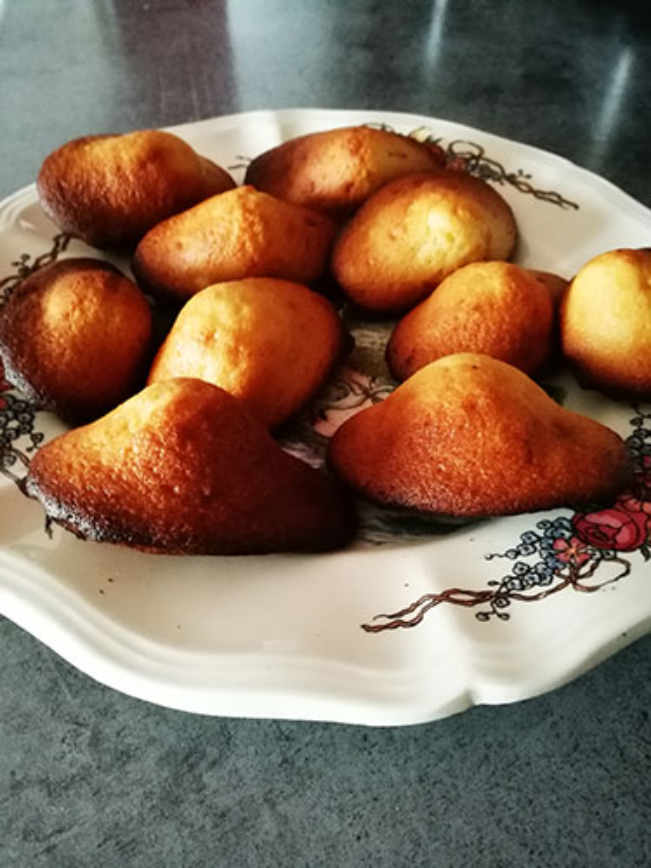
The depth at the baked pastry near (188, 480) is 11 in.
The depth of the surface at (342, 577) is 11 in.
The surface at (223, 226) lies at roughly 14 in from the camera.
Between the baked pastry near (188, 480) and the surface at (223, 226), the distance is 4 in.
